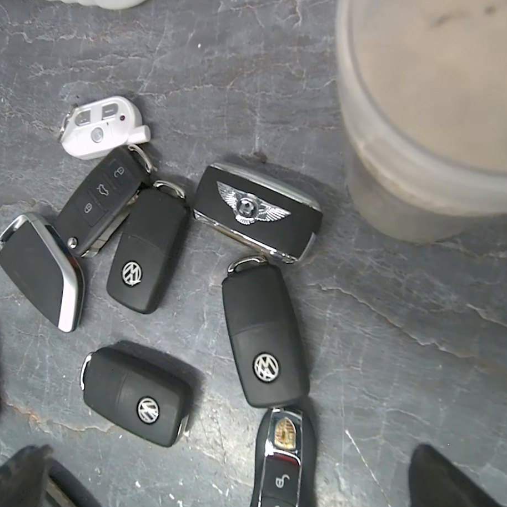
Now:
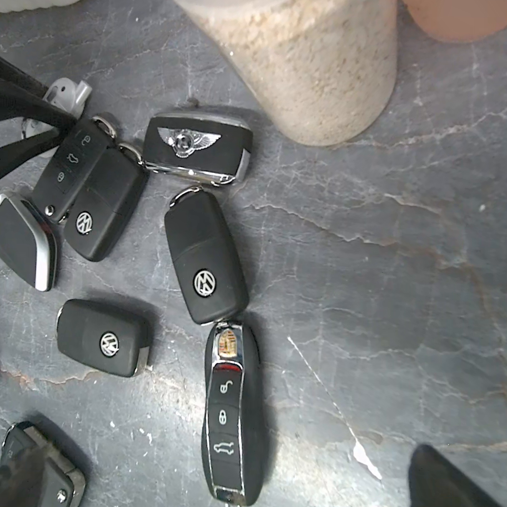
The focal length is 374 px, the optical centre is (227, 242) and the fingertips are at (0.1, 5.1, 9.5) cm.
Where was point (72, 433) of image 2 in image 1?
[89, 485]
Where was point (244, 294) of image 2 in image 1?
[306, 381]
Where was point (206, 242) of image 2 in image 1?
[271, 324]
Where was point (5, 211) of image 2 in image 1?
[27, 235]
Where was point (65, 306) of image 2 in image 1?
[96, 355]
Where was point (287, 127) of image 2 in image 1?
[371, 213]
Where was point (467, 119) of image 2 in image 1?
out of view
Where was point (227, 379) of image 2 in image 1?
[283, 472]
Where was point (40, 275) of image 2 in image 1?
[66, 314]
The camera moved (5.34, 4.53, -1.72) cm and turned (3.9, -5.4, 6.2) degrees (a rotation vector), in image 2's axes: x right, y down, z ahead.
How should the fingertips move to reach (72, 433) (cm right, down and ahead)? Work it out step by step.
Same point in image 1: (89, 485)
Lens distortion: small
Corrected for the turn = (89, 485) rotated by (-3.9, 5.4, -6.2) degrees = (151, 528)
Disparity in y = 528 - 433 = 95 px
Pixels from centre = 528 - 242 = 286 px
Depth = (focal length * move down - pixels from centre * move ahead) / disparity = (374 * 4.53 - 286 * (-1.72)) / 95 = (1694.22 - (-491.92)) / 95 = 2186.14 / 95 = 23.0 cm
Right of the camera: about -9.5 cm
Down from the camera: about 10.9 cm
Offset = (right, down, depth) - fingertips = (-9.5, 10.9, 23.0) - (0.1, 5.1, 9.5) = (-9.6, 5.8, 13.5) cm
Is that point where the fingertips would close? no
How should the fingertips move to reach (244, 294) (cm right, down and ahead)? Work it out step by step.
Same point in image 1: (306, 381)
Lens distortion: small
Corrected for the turn = (306, 381) rotated by (-3.9, 5.4, -6.2) degrees = (363, 403)
Disparity in x = 363 - 244 = 119 px
Pixels from centre = 363 - 227 = 136 px
Depth = (focal length * move right - pixels from centre * move ahead) / disparity = (374 * 5.34 - 136 * (-1.72)) / 119 = (1997.16 - (-233.92)) / 119 = 2231.08 / 119 = 18.7 cm
Right of the camera: about 0.8 cm
Down from the camera: about 2.4 cm
Offset = (right, down, depth) - fingertips = (0.8, 2.4, 18.7) - (0.1, 5.1, 9.5) = (0.7, -2.7, 9.2) cm
Is that point where the fingertips would close? no
